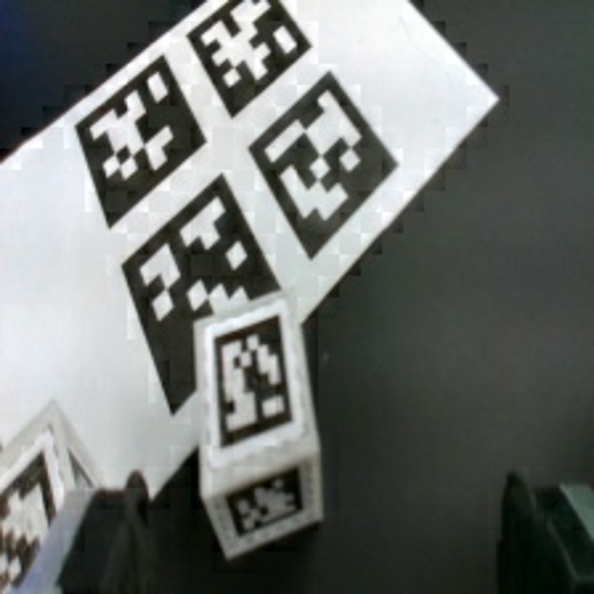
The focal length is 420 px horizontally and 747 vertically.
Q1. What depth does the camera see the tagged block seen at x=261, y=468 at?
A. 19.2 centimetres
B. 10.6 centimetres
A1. B

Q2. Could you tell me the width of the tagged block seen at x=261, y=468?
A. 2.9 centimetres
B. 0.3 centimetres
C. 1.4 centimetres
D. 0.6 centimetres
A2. A

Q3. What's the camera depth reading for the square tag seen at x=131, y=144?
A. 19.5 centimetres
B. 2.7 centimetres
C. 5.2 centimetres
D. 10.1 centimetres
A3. A

